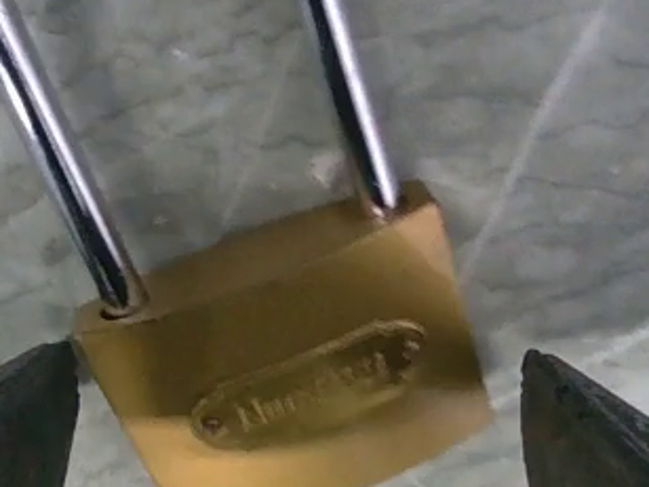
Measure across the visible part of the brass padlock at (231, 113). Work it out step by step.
Physical span ≈ 4.8 cm
Edges: (47, 176), (359, 71)
Apparent span = sqrt((359 - 47)^2 + (176 - 71)^2) = 329 px
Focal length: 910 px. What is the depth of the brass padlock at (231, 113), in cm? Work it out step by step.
Depth = focal length * physical span / apparent span = 910 * 4.8 / 329 = 13.3 cm
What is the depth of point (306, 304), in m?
0.14
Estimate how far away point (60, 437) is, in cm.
14.1
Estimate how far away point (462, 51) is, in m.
0.13
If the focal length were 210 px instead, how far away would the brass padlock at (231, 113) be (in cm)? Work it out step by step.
Depth = focal length * physical span / apparent span = 210 * 4.8 / 329 = 3.1 cm
